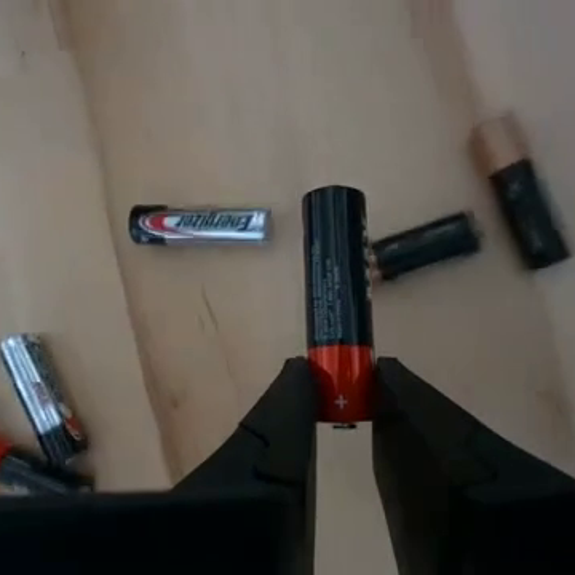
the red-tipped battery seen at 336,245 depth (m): 0.108
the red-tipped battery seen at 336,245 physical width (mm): 13
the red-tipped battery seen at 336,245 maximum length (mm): 49
